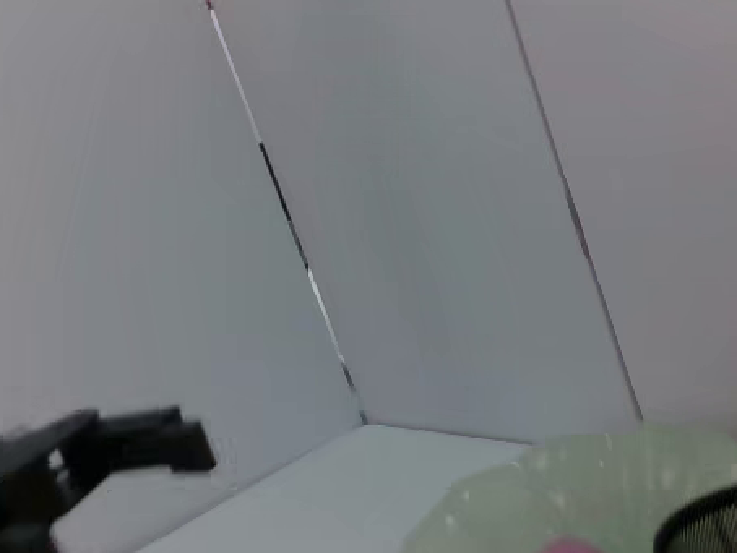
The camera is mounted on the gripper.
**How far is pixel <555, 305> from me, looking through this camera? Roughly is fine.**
29 inches

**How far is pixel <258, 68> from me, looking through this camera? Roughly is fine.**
37 inches

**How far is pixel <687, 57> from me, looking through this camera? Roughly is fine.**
22 inches

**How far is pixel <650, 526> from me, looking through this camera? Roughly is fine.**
24 inches

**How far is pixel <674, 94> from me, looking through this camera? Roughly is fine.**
22 inches

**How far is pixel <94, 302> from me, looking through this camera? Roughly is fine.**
36 inches

